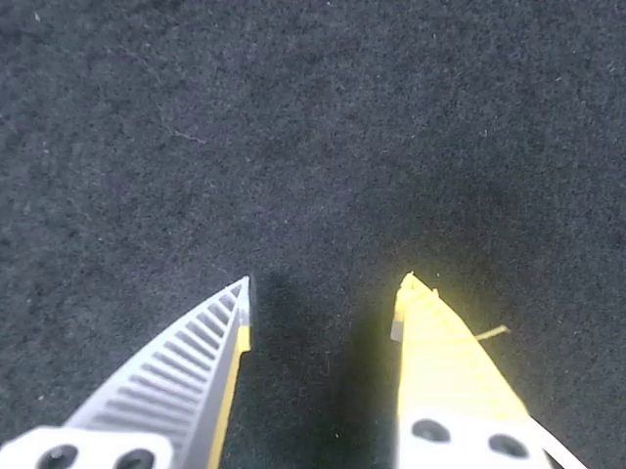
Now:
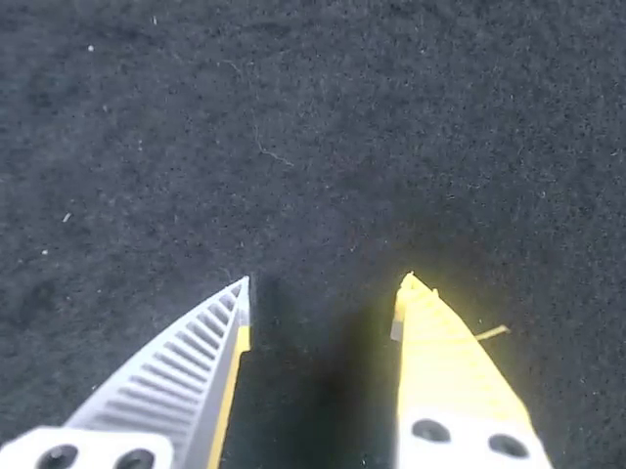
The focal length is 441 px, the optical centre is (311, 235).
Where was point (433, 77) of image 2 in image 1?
[345, 28]
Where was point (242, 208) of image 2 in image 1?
[163, 196]
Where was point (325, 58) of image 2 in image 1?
[224, 26]
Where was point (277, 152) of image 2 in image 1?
[190, 133]
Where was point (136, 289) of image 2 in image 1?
[66, 294]
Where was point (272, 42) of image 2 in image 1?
[165, 19]
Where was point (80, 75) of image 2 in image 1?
out of view
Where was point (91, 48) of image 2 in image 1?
out of view
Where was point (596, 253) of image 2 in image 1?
[554, 187]
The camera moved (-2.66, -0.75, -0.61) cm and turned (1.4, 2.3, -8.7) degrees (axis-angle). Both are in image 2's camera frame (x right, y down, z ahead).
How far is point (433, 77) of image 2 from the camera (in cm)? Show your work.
In image 1: (345, 28)
Lens distortion: small
Corrected for the turn = (345, 28) rotated by (-1.4, -2.3, 8.7) degrees = (357, 48)
Disparity in x = 357 - 433 = -76 px
Pixels from centre = 357 - 311 = 46 px
Depth = (focal length * move right - pixels from centre * move ahead) / disparity = (441 * (-2.66) - 46 * (-0.61)) / (-76) = (-1173.06 - (-28.06)) / (-76) = -1145 / (-76) = 15.1 cm
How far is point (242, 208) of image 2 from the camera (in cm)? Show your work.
In image 1: (163, 196)
Lens distortion: small
Corrected for the turn = (163, 196) rotated by (-1.4, -2.3, 8.7) degrees = (150, 183)
Disparity in x = 150 - 242 = -92 px
Pixels from centre = 150 - 311 = -161 px
Depth = (focal length * move right - pixels from centre * move ahead) / disparity = (441 * (-2.66) - (-161) * (-0.61)) / (-92) = (-1173.06 - 98.21) / (-92) = -1271.27 / (-92) = 13.8 cm
